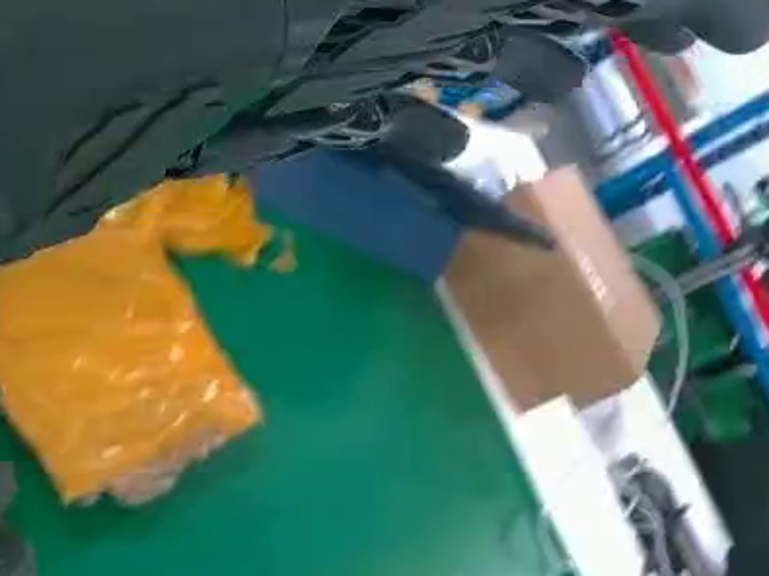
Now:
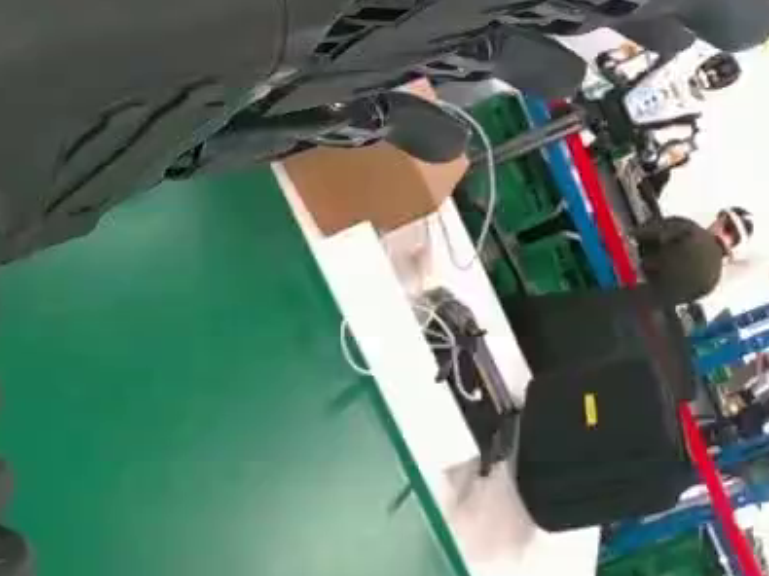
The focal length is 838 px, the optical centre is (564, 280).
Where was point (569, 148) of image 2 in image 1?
[743, 281]
